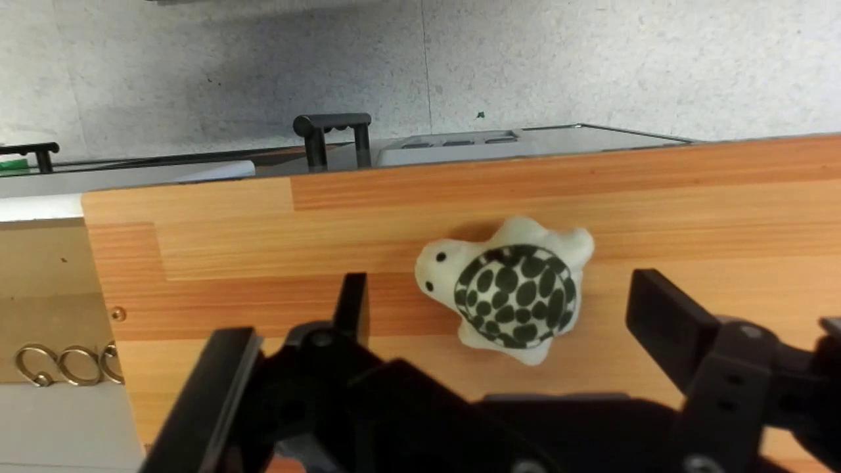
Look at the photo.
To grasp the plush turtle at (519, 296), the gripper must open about 0.068 metres.
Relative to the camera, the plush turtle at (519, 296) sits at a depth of 0.179 metres.
